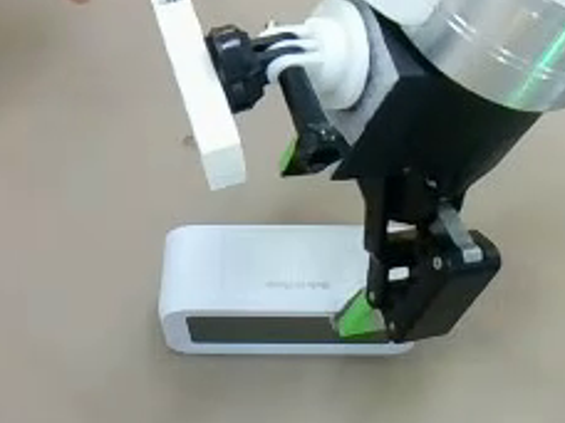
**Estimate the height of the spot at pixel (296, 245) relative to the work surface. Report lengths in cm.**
Approximately 7.1 cm.

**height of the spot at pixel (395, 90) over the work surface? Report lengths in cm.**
Approximately 23.7 cm.

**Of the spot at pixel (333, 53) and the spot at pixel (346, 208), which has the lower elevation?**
The spot at pixel (346, 208).

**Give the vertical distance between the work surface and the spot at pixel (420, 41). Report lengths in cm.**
Approximately 25.0 cm.

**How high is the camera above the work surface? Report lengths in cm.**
Approximately 48.0 cm.

